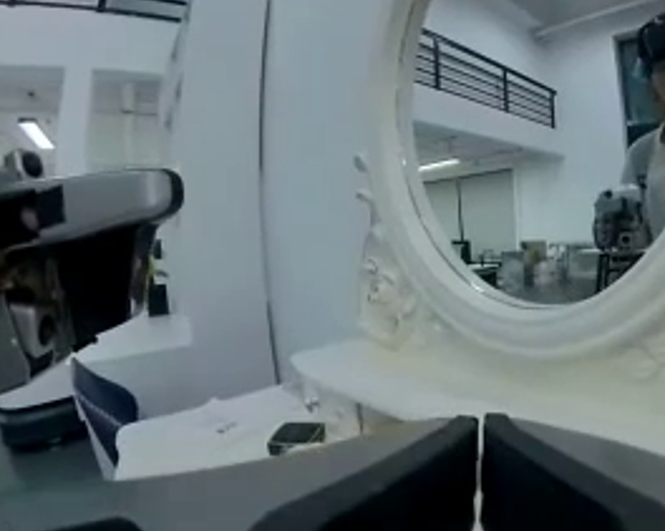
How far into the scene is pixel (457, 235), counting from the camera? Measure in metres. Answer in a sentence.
It's roughly 0.520 m from the lens.

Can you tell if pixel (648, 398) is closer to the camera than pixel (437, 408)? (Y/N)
Y

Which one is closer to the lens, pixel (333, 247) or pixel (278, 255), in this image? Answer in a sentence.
That would be pixel (333, 247).

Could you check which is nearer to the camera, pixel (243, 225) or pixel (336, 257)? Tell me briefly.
Should be pixel (336, 257).

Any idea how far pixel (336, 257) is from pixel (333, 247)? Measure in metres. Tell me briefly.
Approximately 0.022 m.

